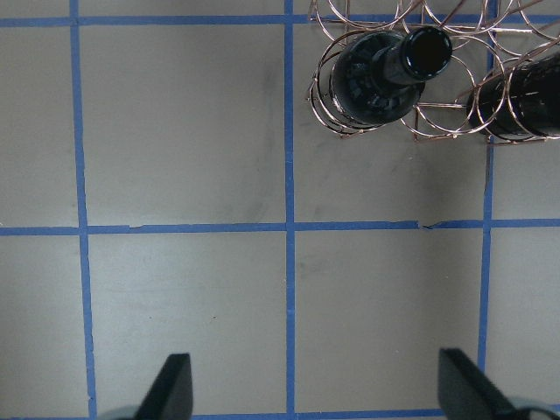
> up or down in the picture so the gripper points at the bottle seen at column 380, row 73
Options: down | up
up
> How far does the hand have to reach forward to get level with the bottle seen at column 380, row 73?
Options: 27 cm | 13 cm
13 cm
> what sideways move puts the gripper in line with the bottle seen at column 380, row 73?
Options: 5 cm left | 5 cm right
5 cm right
